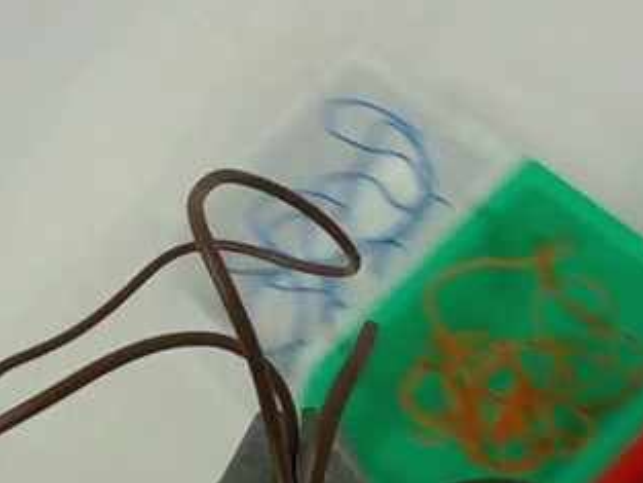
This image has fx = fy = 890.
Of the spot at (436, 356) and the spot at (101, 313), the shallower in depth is the spot at (436, 356).
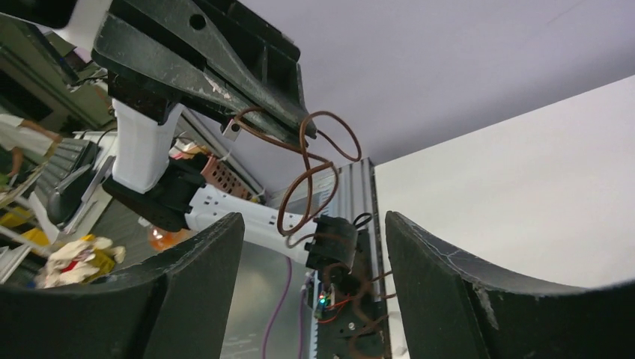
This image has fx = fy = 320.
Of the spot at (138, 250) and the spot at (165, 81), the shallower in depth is the spot at (165, 81).
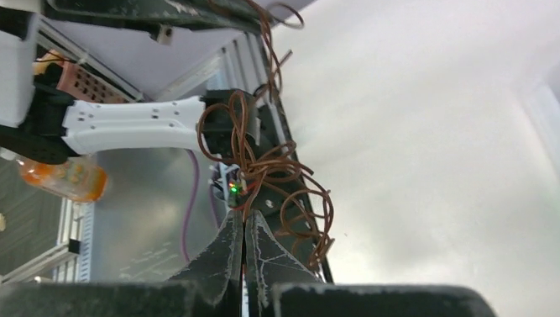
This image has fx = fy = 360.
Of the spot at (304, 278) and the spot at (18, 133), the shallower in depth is the spot at (304, 278).
